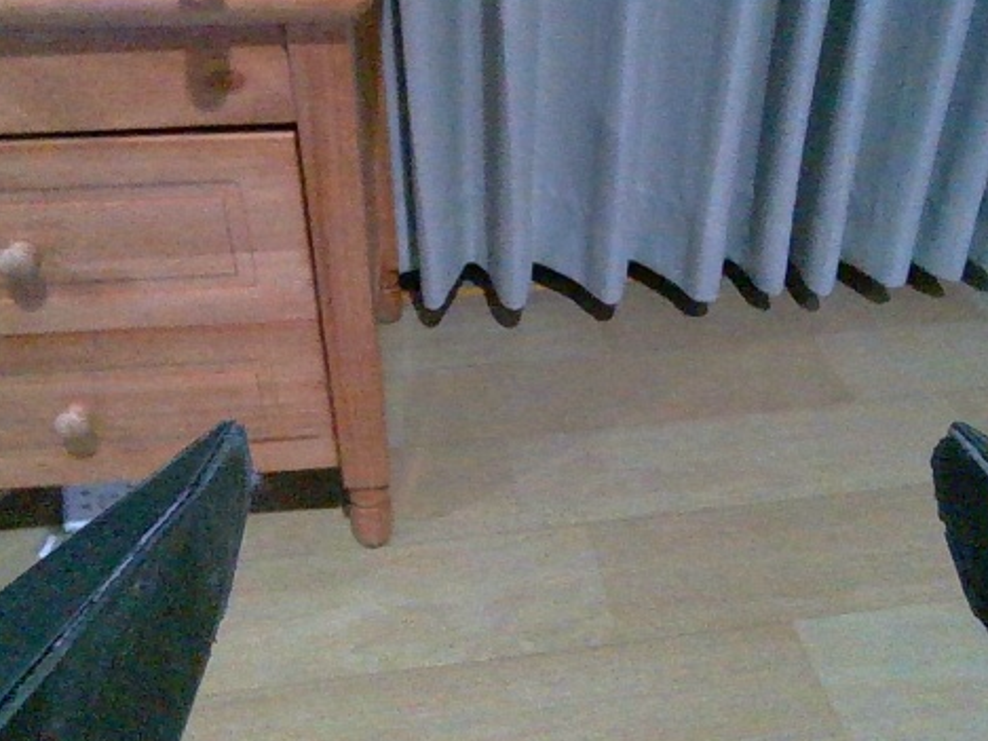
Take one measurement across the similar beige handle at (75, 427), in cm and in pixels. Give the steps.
True size ≈ 4.1 cm
Opposite edges: (65, 409), (92, 455)
Size in the image = √((92 - 65)² + (455 - 409)²) = 53 px
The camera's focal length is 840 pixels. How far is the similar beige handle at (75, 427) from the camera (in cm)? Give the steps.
Depth = focal length · true size / size in the image = 840 · 4.1 / 53 = 65.0 cm
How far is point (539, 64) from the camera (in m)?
0.867
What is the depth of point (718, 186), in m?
0.904
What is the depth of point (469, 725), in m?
0.621
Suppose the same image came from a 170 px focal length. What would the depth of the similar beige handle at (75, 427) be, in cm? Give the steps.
Depth = focal length · true size / size in the image = 170 · 4.1 / 53 = 13.2 cm
